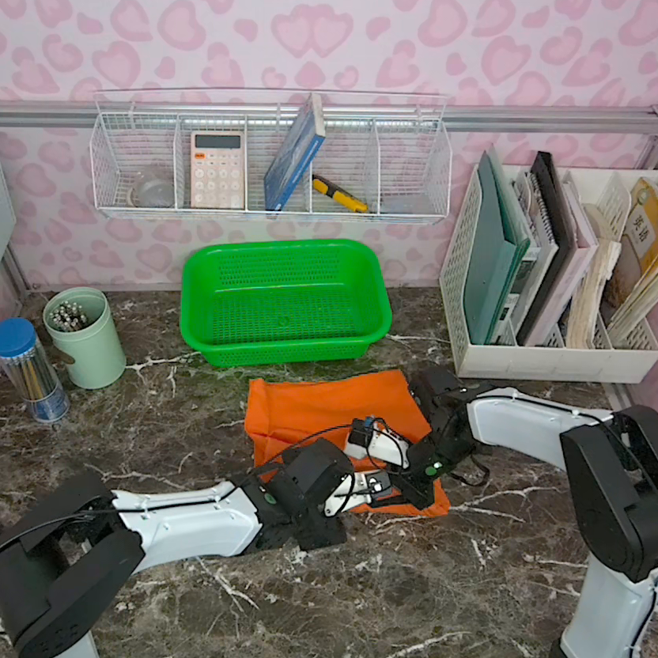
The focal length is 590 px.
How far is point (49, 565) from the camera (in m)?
0.484
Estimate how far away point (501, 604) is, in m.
0.834
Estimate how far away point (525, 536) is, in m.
0.895
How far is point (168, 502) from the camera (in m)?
0.545
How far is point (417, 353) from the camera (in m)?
1.124
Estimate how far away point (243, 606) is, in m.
0.835
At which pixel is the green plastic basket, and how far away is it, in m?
(255, 302), 1.208 m
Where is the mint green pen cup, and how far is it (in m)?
(81, 316), 0.956 m
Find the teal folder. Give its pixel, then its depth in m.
(498, 255), 0.882 m
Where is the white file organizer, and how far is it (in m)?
(516, 270), 0.883 m
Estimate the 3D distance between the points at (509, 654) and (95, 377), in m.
0.793
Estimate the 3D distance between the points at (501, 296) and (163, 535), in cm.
65.8
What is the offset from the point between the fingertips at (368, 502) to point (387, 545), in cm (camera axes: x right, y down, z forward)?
2.4, 5.9, -1.7
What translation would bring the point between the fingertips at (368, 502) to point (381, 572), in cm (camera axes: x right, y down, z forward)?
1.1, 9.0, -4.4
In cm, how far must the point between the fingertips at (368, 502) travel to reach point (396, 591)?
12.9
